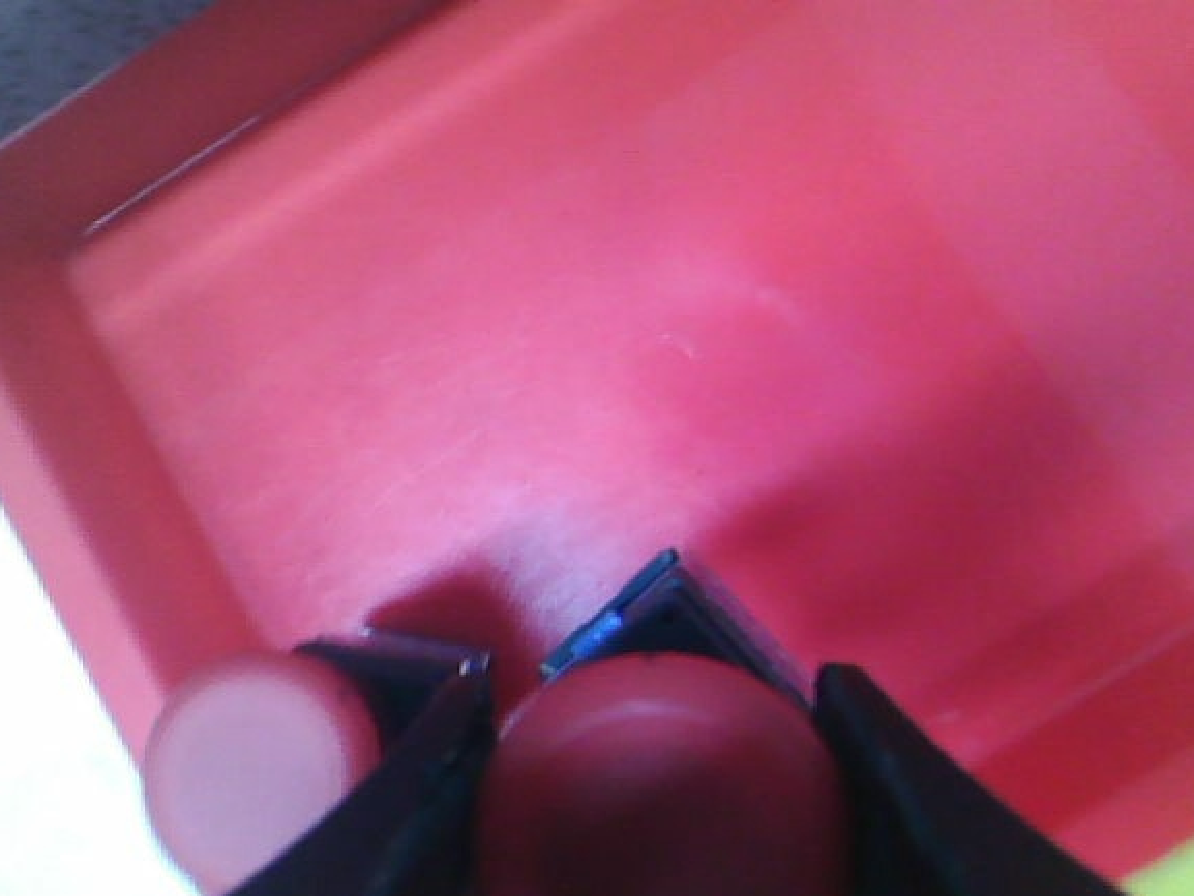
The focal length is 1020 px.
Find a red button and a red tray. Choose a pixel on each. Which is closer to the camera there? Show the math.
Red button: pixel (667, 818), depth ≈ 9.1 cm
Red tray: pixel (866, 330), depth ≈ 23.1 cm
Compare the depths: 9.1 < 23.1
Answer: red button
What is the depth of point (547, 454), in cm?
23.6
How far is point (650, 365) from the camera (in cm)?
23.5
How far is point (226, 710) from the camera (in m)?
0.16
